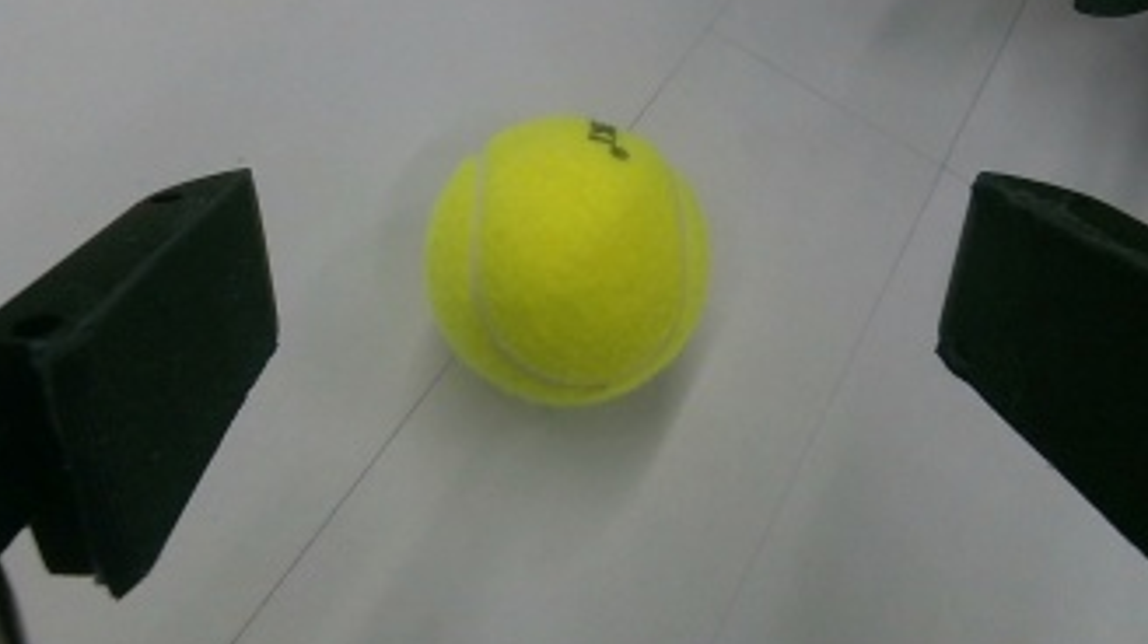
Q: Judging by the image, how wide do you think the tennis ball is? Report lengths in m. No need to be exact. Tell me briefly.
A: From the image, the width of the tennis ball is estimated at 0.06m.
